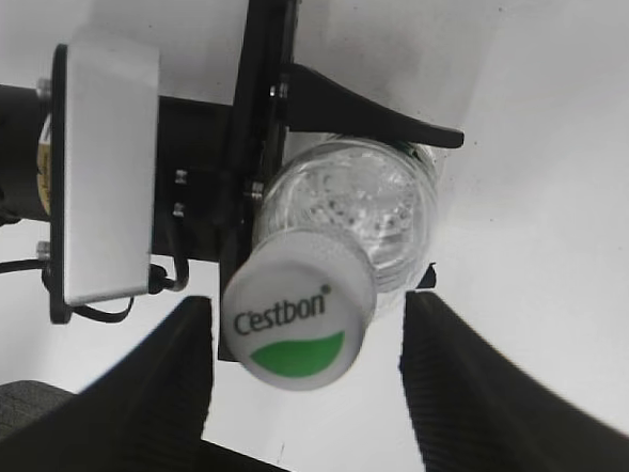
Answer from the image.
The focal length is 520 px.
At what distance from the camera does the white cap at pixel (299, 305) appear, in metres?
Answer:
0.108 m.
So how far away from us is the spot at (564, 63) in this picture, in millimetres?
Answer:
235 mm.
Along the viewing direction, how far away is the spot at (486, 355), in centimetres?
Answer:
9.0 cm.
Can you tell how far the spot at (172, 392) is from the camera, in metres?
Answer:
0.091 m.
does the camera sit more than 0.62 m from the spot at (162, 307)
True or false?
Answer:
False.
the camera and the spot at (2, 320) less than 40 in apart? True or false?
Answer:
True.
